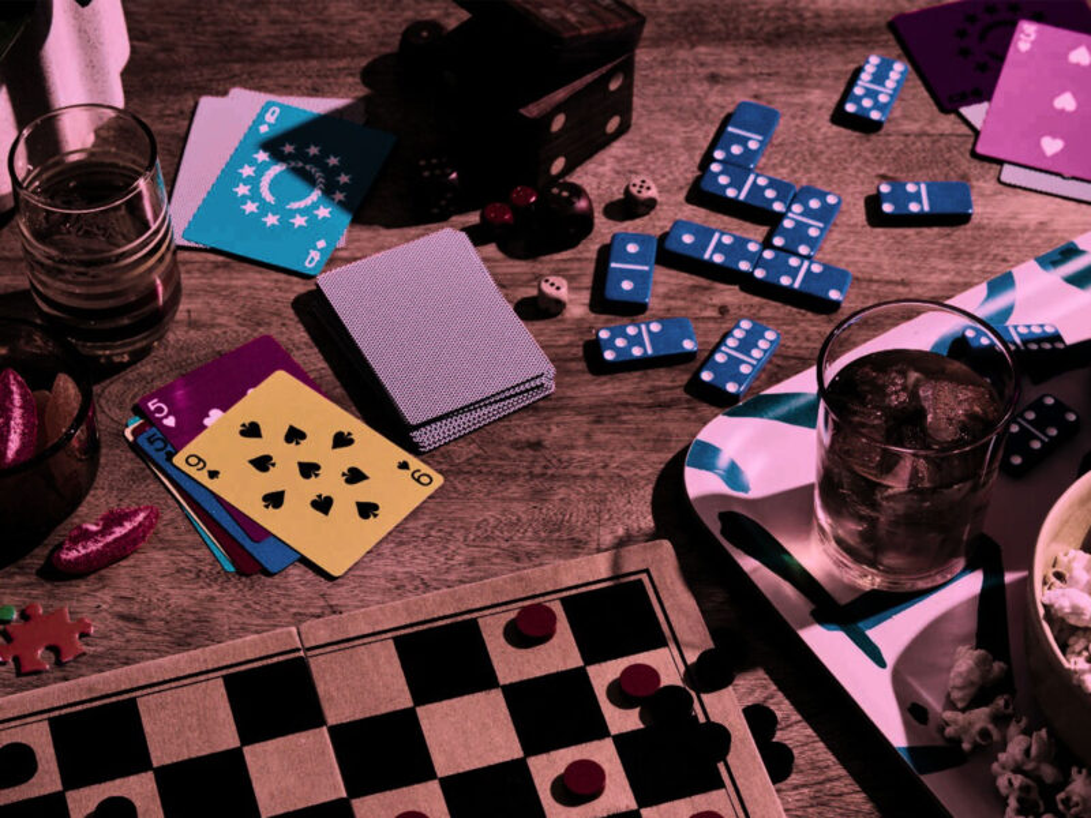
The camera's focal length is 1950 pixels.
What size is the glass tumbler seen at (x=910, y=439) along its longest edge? roughly 9.5 centimetres
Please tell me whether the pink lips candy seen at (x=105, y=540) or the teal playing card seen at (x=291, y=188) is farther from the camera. the teal playing card
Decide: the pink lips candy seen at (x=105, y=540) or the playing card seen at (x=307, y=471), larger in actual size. the playing card
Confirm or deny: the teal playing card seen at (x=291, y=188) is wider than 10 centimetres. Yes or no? no
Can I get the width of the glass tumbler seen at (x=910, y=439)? roughly 6.0 centimetres
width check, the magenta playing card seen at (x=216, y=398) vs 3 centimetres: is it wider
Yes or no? yes
